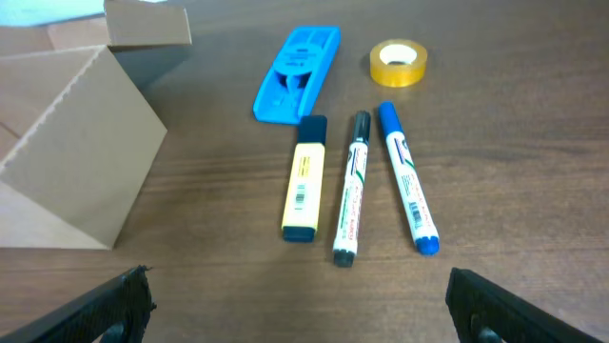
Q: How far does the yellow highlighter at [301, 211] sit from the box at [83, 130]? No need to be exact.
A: Just about 17 cm.
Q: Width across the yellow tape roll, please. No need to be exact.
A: Somewhere near 5 cm.
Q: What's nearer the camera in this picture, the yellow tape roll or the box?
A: The box, it seems.
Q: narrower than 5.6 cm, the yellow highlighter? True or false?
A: true
